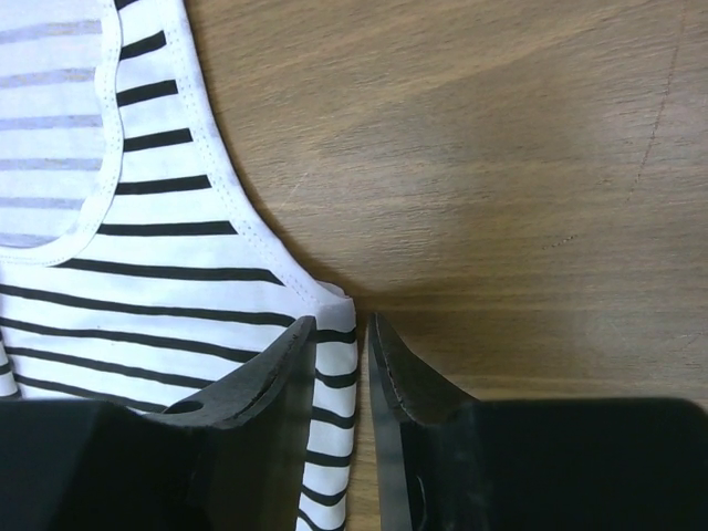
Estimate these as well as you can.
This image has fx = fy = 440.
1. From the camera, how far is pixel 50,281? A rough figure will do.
8 in
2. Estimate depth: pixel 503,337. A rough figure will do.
6 in
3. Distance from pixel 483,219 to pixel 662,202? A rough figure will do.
2 in
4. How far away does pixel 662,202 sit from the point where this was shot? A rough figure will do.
5 in
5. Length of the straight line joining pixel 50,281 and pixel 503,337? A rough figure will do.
8 in
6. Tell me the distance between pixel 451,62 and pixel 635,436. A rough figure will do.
5 in
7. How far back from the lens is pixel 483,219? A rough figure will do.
5 in
